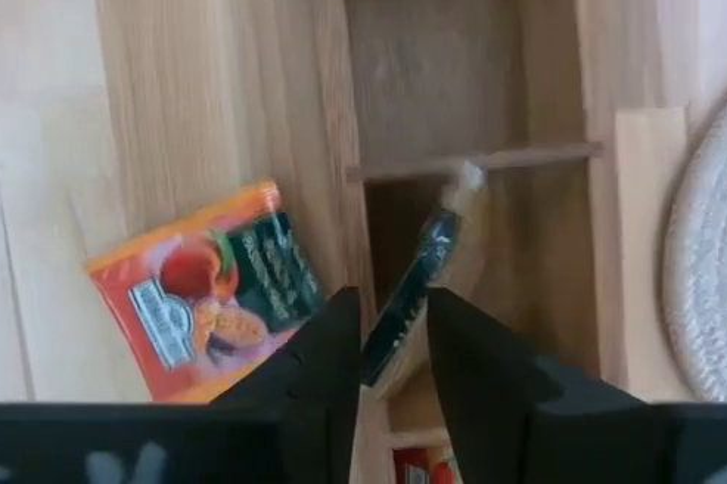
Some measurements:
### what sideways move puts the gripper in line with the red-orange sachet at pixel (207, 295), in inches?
2.4 in to the left

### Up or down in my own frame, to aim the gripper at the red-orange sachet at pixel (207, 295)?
down

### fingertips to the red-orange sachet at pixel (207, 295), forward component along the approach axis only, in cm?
5.6 cm

